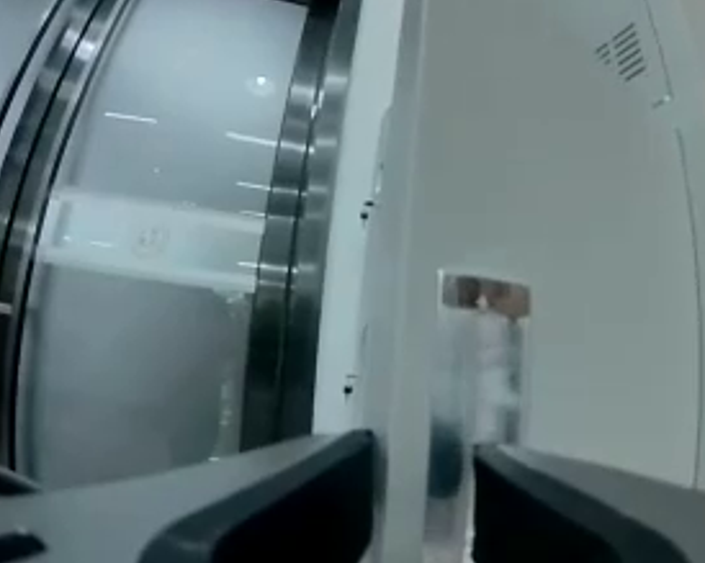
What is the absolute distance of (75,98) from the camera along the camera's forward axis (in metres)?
1.135

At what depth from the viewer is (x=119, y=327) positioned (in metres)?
1.140

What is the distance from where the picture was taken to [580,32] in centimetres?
33.2

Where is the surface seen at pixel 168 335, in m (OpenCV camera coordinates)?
(-0.559, 0.168, 1.167)

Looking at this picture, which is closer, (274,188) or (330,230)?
(330,230)

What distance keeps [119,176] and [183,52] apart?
0.521 metres

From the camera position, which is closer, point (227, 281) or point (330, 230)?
point (330, 230)

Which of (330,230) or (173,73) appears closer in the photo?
(330,230)

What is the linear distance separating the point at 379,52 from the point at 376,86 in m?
0.153

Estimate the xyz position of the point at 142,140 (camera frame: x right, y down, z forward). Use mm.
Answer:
(-720, -455, 1217)

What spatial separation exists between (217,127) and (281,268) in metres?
0.545

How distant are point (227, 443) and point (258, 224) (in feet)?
2.247

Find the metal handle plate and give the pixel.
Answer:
(474,356)

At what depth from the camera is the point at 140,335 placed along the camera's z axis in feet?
3.772

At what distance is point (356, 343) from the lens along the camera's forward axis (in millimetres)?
1070

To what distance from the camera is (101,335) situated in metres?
1.124

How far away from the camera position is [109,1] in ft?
3.925

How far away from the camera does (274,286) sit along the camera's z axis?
125.3 cm
